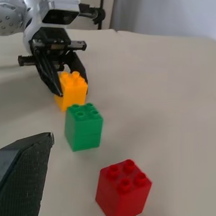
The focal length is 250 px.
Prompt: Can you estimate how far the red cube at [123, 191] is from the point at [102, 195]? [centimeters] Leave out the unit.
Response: 2.9

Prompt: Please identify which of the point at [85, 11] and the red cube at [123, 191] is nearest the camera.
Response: red cube at [123, 191]

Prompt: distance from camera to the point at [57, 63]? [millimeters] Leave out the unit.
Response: 374

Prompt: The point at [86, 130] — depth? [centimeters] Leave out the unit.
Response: 26.4

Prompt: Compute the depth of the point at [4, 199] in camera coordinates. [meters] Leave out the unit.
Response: 0.063

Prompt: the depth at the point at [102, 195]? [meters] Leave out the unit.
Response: 0.204

